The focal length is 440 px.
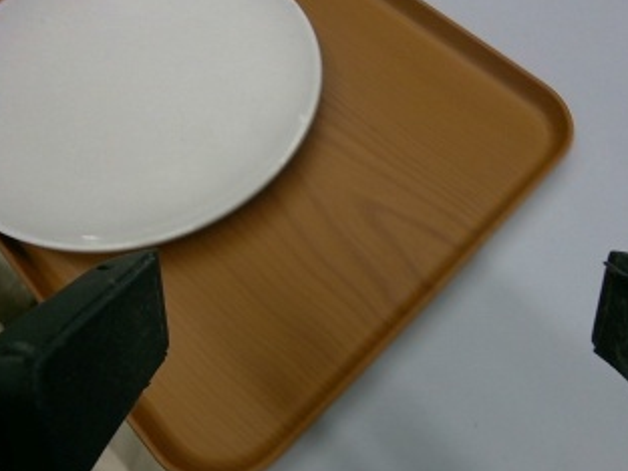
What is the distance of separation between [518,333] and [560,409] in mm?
37

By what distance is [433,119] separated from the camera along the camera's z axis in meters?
0.24

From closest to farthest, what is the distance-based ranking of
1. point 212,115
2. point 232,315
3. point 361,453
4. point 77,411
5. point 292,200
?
point 77,411 → point 361,453 → point 232,315 → point 292,200 → point 212,115

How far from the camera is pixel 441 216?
0.22m

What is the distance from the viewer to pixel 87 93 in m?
0.26

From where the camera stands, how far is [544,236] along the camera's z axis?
0.22 metres

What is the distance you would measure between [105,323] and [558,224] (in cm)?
22.0

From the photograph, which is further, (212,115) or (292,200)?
(212,115)

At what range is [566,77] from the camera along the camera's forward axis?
0.26 meters

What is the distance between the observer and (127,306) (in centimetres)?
7.7

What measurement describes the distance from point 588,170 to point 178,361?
234mm

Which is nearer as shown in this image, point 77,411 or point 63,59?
point 77,411

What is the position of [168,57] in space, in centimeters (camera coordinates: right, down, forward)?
(-8.7, -10.6, 26.6)

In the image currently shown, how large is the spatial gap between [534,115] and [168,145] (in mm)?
206

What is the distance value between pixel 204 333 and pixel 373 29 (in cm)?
20.7

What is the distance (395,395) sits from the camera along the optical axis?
19.3cm

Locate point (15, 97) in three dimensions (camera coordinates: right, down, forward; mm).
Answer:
(-169, -78, 257)

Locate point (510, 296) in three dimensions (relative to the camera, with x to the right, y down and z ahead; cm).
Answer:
(9.6, 3.0, 20.7)

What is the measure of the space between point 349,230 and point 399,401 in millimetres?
84

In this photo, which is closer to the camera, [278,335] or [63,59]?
[278,335]

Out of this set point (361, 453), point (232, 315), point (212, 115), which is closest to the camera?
point (361, 453)

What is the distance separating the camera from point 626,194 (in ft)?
0.74

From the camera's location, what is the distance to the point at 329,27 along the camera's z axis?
0.901 feet
